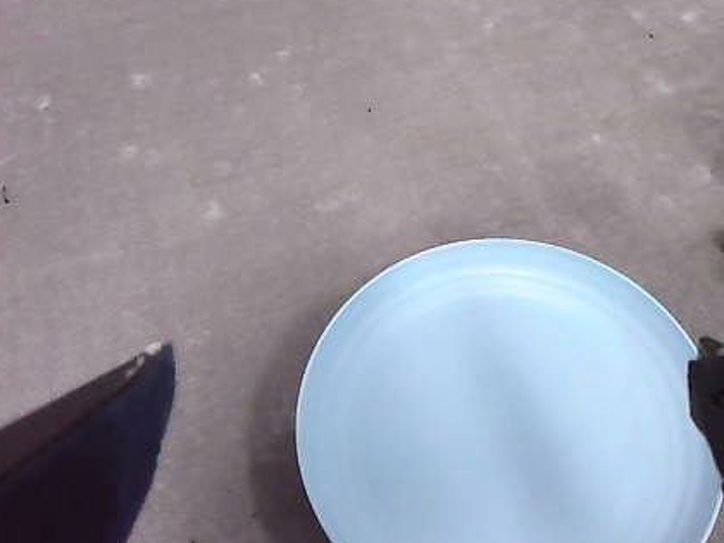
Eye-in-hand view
Please say distance from gripper finger tip until the plate @ (x=507, y=433). Use inches.
Answer:
10.7 inches.
